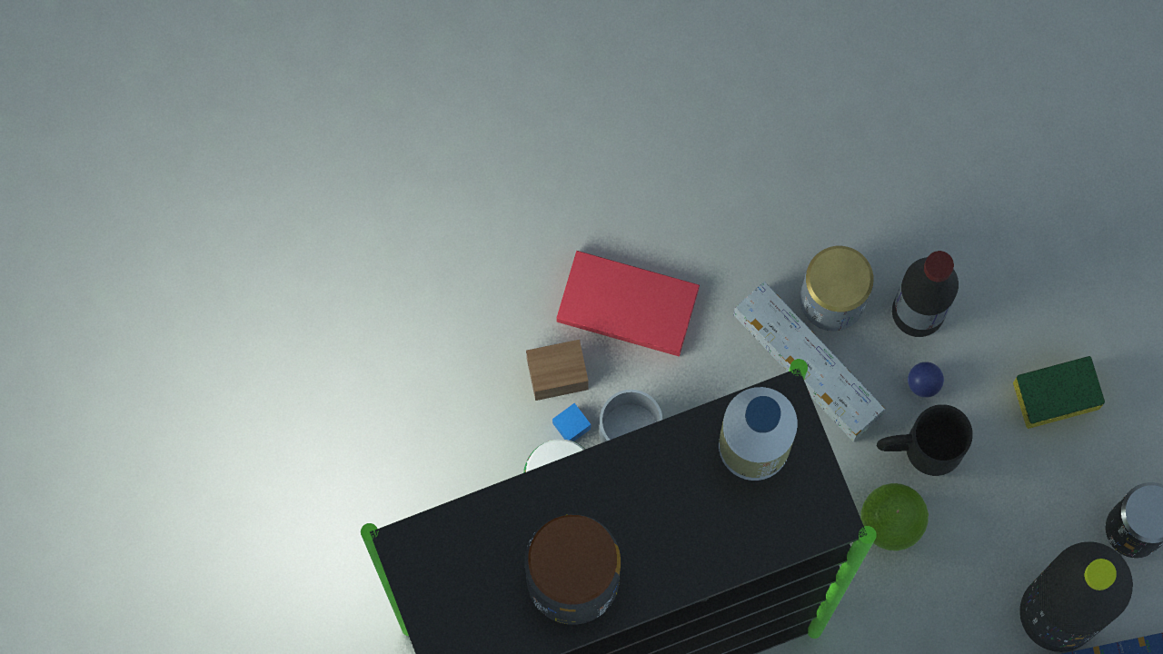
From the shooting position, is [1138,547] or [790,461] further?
[1138,547]

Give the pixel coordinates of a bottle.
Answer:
(1076,597)

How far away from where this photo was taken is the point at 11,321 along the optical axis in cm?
384.5

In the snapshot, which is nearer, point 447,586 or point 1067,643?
point 447,586

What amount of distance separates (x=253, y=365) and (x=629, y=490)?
0.86 metres

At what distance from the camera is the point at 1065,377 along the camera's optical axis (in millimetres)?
3793

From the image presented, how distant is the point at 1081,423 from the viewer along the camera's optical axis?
3.82m

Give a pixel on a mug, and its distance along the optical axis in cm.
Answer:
[934,440], 381.3 cm

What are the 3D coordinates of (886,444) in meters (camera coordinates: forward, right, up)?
(3.750, 0.333, -0.128)

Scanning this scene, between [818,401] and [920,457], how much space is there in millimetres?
139

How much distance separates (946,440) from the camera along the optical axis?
381.3cm

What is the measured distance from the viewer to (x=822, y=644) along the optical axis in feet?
12.37

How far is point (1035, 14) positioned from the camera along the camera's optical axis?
391.9 cm

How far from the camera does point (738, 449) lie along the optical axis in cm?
297.3

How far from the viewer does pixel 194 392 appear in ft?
12.56

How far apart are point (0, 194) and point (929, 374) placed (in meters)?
1.06

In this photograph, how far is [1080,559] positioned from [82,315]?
1147 mm

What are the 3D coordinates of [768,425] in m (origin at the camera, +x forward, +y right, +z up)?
(2.931, 0.159, -0.084)

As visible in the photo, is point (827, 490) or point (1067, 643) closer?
point (827, 490)
